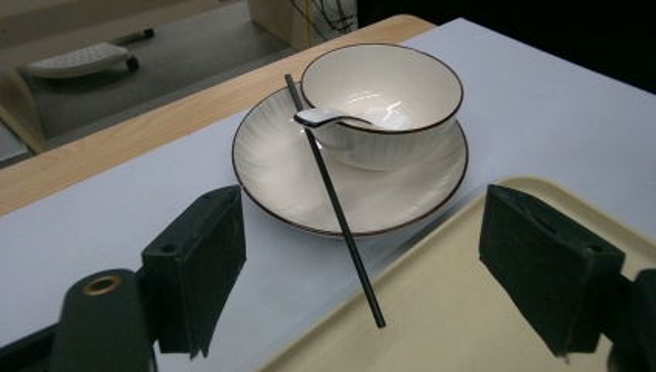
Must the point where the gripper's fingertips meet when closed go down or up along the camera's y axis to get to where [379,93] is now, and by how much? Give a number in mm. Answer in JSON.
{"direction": "up", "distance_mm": 84}

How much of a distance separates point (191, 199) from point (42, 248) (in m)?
0.106

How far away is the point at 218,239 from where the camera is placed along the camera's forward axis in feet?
0.258

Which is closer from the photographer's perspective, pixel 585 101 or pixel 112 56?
pixel 585 101

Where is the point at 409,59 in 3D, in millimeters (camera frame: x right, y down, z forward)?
(67, -102, 270)

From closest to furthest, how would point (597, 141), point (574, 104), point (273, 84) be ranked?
point (597, 141), point (574, 104), point (273, 84)

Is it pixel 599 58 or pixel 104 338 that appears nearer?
pixel 104 338

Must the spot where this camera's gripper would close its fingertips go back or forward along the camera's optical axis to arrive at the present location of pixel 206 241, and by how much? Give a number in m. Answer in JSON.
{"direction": "back", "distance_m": 0.040}

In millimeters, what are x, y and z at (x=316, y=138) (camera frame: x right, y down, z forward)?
(-7, -33, 236)

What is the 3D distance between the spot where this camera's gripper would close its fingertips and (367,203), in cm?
13.6

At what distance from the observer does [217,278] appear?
7.9 centimetres

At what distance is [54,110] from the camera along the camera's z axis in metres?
1.364

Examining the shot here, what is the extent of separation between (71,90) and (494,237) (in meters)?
1.838

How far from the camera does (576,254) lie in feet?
0.206

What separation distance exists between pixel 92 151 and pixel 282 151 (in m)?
0.207

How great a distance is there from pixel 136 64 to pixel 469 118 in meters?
1.670

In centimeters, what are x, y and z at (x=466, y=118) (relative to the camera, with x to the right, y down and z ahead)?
(13.4, -6.4, 32.0)

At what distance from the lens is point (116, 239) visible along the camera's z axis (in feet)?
0.793

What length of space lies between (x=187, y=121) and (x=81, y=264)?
0.598 feet

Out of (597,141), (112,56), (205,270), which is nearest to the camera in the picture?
(205,270)

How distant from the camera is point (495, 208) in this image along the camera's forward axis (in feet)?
0.290

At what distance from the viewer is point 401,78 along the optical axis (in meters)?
0.276

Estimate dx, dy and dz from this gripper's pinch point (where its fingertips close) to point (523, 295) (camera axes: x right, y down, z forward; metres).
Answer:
(0.036, 0.019, -0.033)

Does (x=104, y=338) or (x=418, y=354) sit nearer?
(x=104, y=338)

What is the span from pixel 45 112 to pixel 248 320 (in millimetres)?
1647

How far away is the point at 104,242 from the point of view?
241 millimetres

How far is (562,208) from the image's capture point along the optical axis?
0.241 m
